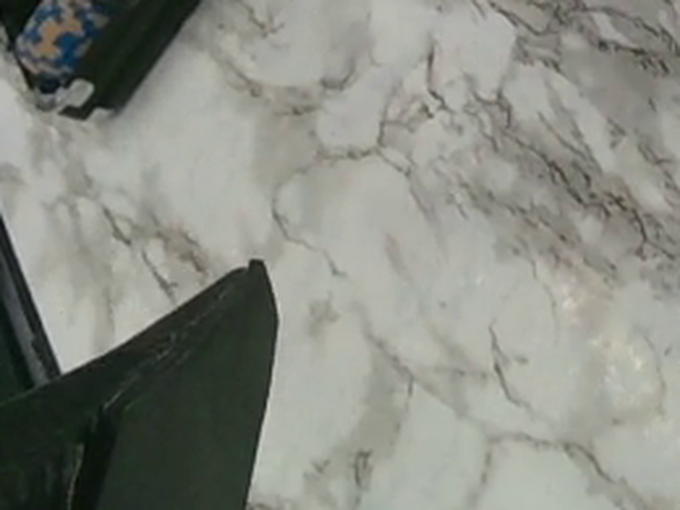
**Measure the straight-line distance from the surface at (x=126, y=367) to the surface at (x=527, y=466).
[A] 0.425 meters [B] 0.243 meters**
[B] 0.243 meters

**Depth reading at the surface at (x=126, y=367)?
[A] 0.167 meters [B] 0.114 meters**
[B] 0.114 meters

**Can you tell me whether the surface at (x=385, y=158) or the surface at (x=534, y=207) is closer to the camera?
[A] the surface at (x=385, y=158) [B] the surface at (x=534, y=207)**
[B] the surface at (x=534, y=207)

